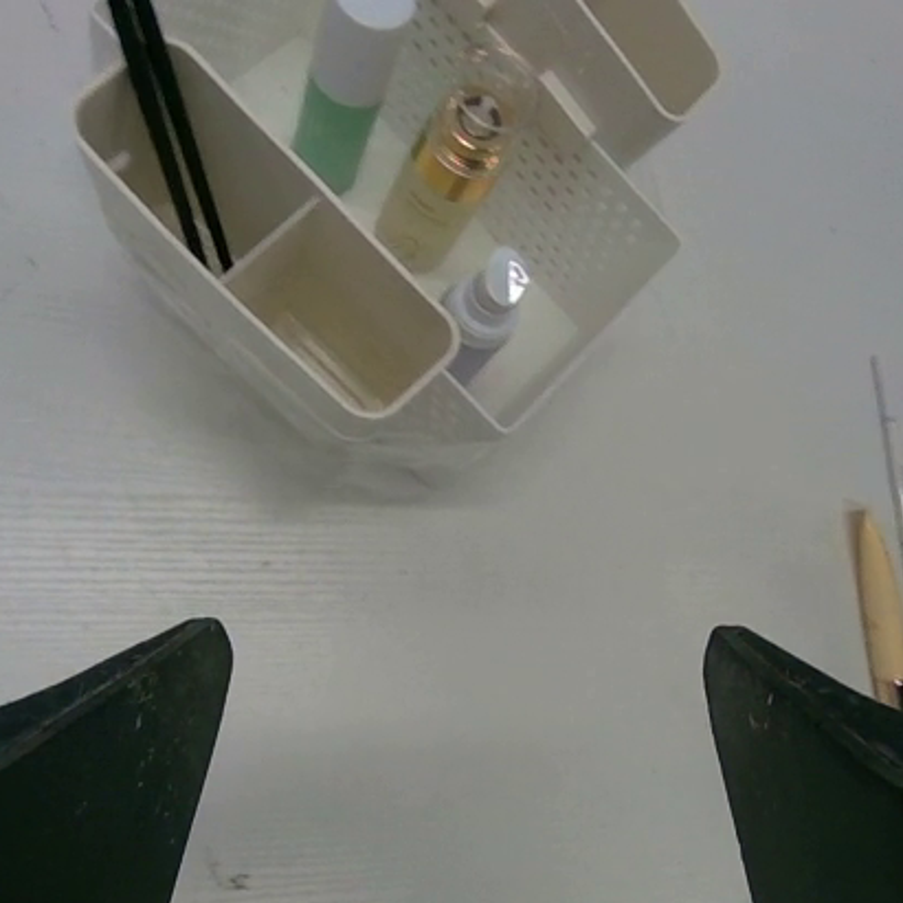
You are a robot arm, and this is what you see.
<question>If someone pokes the right side of the pale green bottle at pixel <341, 99> from the camera's perspective, does it slide closer or farther with respect to the grey-lilac bottle at pixel <488, 310>?</question>
<answer>farther</answer>
<question>If a tracker's offset is estimated x minus true x (rightward positive), and it put the estimate on the grey-lilac bottle at pixel <488, 310> when the truth was the pale green bottle at pixel <341, 99>, is the offset positive or negative?</question>
<answer>positive</answer>
